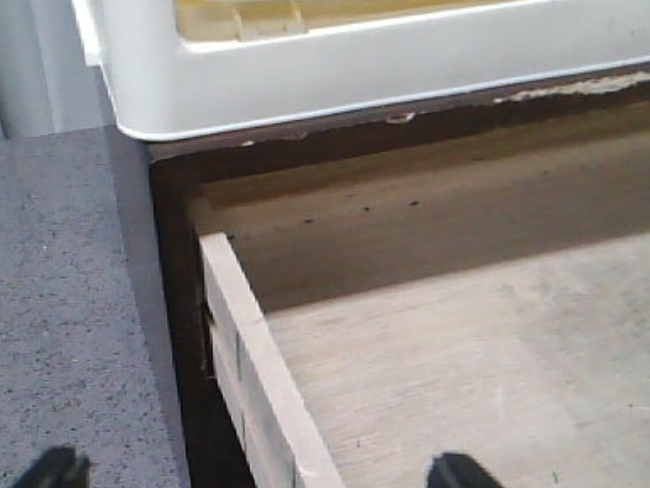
The z-distance from the camera to the spot at pixel (284, 461) is 9 inches.
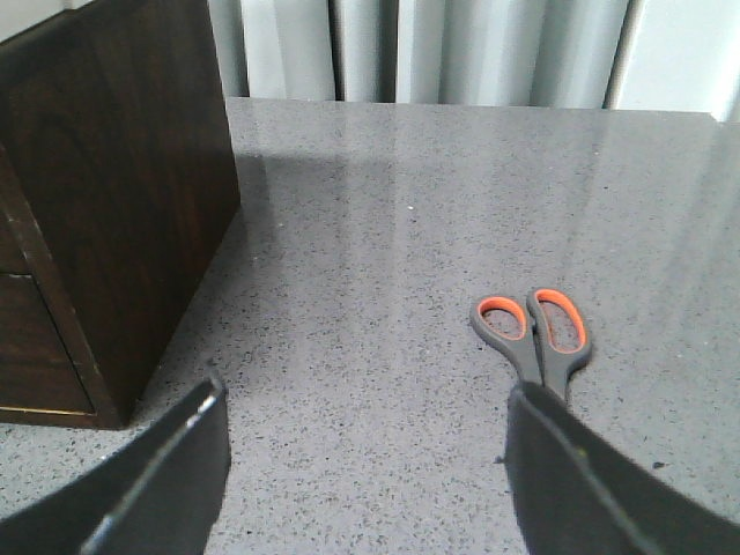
The z-distance from the camera to the spot at pixel (575, 427) is 4 inches.
